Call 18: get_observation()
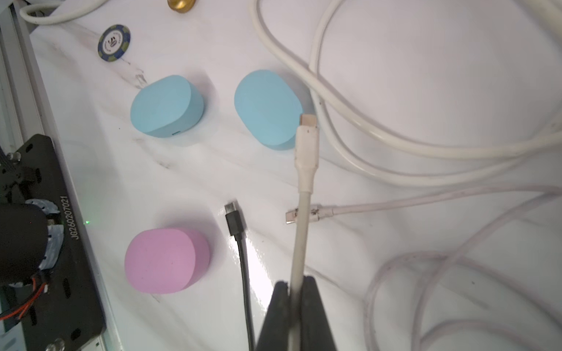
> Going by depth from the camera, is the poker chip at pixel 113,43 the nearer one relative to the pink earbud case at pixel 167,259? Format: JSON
{"value": false}
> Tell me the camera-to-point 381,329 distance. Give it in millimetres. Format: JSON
{"value_mm": 152}
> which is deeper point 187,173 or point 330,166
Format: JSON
{"value": "point 187,173"}
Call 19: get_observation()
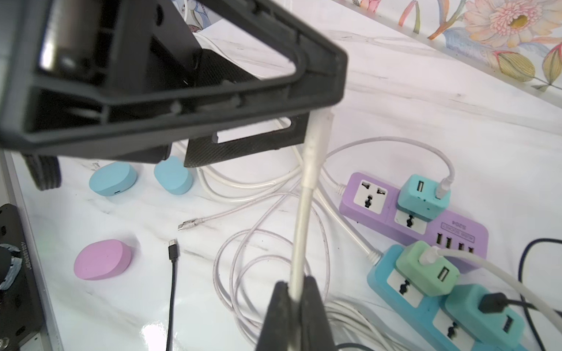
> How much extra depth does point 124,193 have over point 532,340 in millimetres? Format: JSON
{"value_mm": 120}
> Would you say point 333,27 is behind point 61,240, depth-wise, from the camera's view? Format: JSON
{"value": true}
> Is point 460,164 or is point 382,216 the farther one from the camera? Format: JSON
{"value": "point 460,164"}
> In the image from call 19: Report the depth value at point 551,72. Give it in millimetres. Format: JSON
{"value_mm": 386}
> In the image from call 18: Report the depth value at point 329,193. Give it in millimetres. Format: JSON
{"value_mm": 172}
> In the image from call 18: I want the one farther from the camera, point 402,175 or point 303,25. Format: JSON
{"value": "point 303,25"}
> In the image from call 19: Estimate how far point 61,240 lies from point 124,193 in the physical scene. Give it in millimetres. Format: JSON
{"value_mm": 94}
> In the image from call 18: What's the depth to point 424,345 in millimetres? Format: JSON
{"value_mm": 145}
